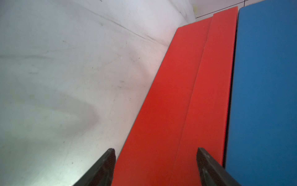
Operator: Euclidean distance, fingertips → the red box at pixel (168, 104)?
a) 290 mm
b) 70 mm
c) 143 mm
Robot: b
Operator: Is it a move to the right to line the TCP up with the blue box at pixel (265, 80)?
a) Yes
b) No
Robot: a
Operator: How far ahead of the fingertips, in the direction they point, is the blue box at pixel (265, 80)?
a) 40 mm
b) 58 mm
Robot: a
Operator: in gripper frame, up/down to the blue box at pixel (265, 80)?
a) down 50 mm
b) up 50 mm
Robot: b
